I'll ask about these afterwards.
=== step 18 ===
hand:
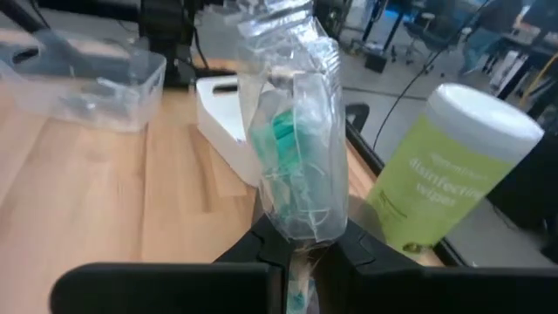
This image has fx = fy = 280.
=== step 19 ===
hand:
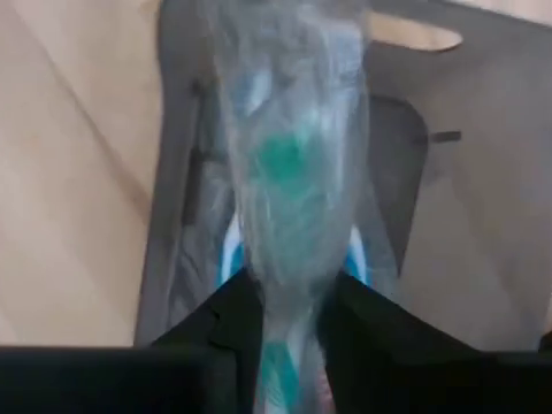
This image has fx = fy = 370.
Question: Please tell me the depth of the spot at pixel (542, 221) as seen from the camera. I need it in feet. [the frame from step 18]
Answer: About 6.2ft

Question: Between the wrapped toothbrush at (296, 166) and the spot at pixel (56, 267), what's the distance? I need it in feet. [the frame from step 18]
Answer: About 1.0ft

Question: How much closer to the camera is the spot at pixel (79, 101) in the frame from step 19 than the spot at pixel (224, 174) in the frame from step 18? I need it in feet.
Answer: 0.8ft

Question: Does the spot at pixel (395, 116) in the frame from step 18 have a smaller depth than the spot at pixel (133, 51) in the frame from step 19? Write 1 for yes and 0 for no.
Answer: 0

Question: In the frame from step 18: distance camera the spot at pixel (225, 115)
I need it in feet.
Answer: About 1.7ft

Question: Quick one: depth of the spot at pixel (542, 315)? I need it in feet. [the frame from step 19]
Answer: About 0.7ft

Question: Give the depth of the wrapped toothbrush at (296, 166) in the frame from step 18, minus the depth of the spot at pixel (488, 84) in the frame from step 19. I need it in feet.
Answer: -0.4ft

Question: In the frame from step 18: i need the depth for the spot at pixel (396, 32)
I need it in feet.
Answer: About 15.2ft

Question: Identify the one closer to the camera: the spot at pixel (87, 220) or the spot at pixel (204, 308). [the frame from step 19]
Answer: The spot at pixel (204, 308)

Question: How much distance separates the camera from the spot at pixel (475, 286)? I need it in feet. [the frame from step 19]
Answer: About 0.7ft

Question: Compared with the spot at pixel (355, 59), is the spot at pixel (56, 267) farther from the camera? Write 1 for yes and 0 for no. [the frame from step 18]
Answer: 0

